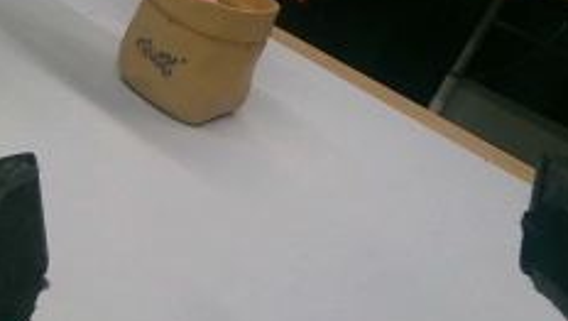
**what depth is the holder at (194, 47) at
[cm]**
29.1cm or so.

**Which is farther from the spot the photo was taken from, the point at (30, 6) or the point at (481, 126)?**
The more distant is the point at (481, 126).

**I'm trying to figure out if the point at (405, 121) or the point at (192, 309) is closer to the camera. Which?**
Going with the point at (192, 309).

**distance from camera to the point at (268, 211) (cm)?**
Roughly 27.5cm from the viewpoint.

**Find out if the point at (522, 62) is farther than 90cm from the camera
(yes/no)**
Yes

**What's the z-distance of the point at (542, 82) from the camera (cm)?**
It's 167.1cm away.

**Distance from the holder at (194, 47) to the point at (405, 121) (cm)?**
About 21.6cm, straight-line.

